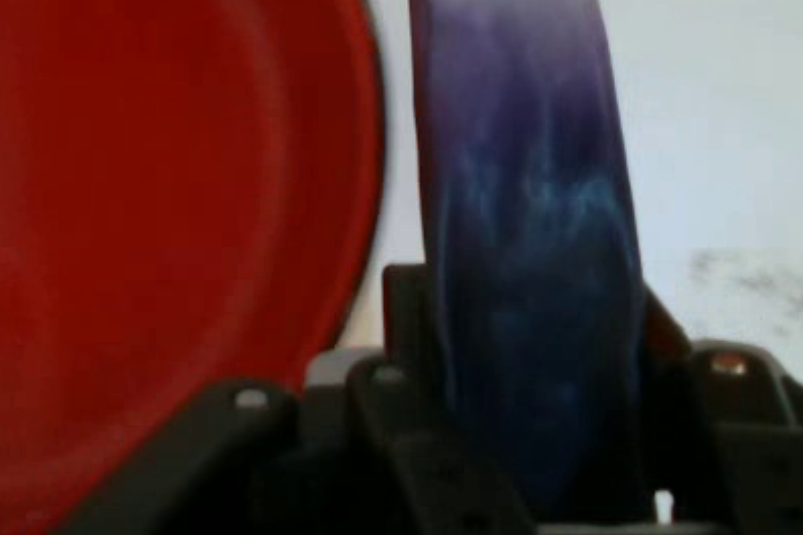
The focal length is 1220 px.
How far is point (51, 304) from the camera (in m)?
0.341
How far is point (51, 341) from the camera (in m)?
0.338
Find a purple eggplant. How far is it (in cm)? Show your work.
Pixel: (522, 217)
Endpoints: (421, 170), (624, 144)
Size in the image = sqrt((624 - 421)^2 + (170 - 144)^2) = 205 px
Actual size: about 2.4 cm
Depth = focal length * actual size / size in the image = 1220 * 2.4 / 205 = 14.3 cm
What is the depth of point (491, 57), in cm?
14.6
